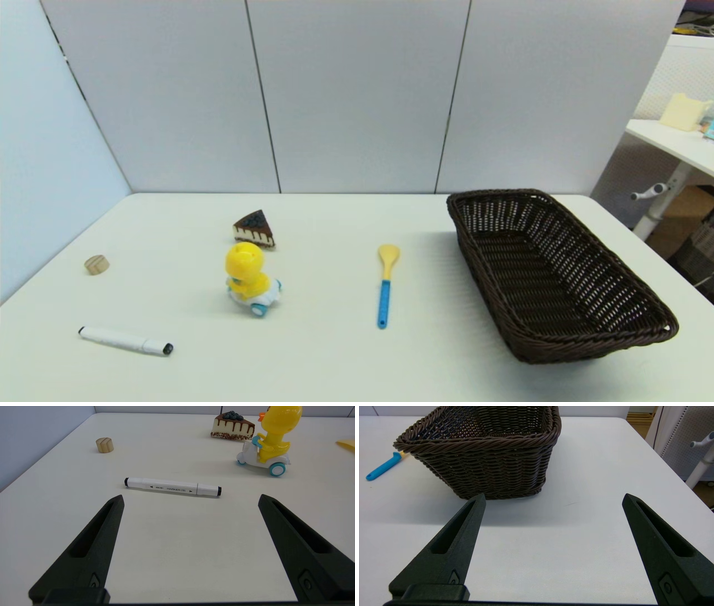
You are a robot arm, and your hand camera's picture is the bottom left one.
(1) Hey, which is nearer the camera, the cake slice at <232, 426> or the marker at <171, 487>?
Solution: marker
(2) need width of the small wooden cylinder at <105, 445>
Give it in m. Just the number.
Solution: 0.033
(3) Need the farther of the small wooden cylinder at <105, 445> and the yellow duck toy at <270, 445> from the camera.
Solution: small wooden cylinder
